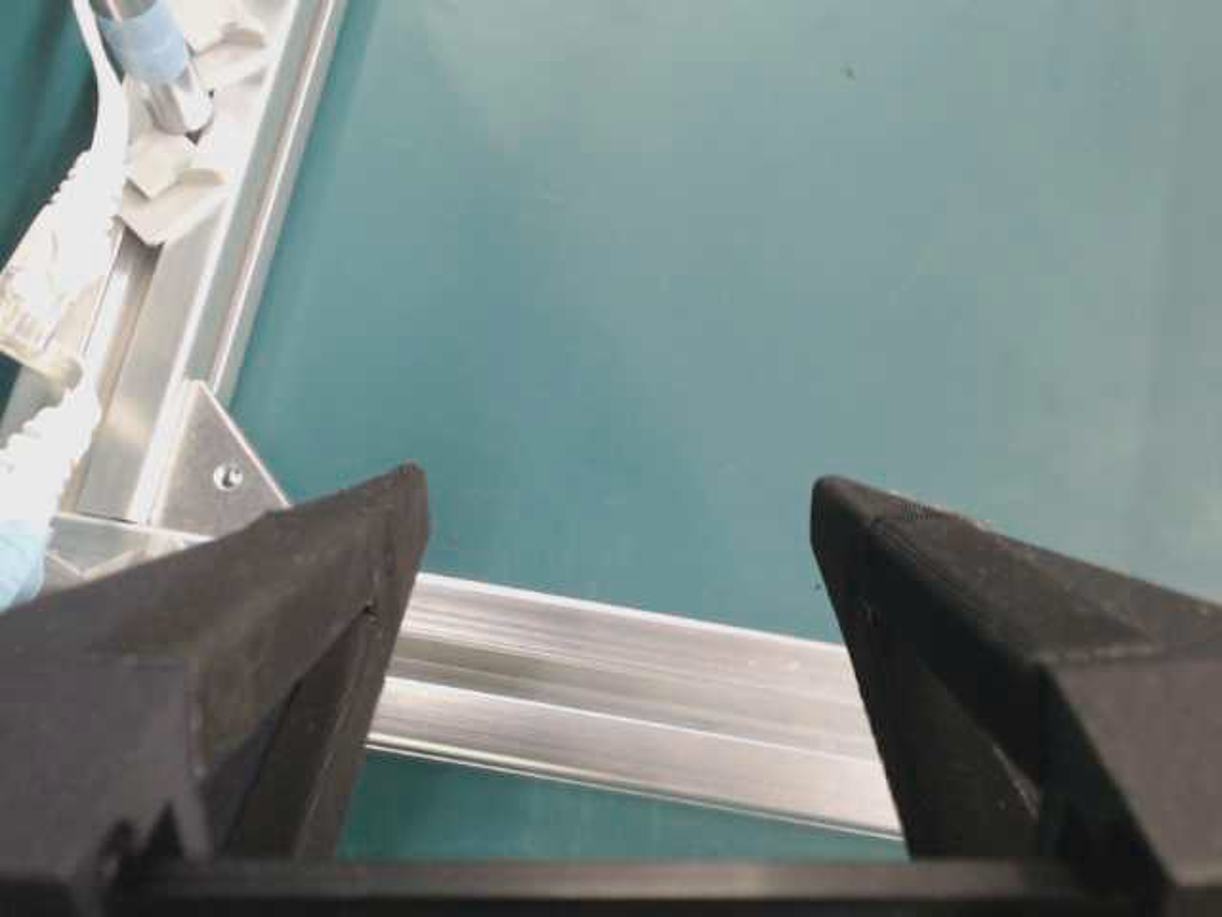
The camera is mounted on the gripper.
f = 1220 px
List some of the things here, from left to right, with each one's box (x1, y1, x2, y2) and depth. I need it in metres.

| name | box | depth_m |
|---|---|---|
| white cable | [0, 0, 130, 602] | 0.215 |
| metal rod | [90, 0, 212, 134] | 0.210 |
| metal rod | [370, 575, 899, 837] | 0.208 |

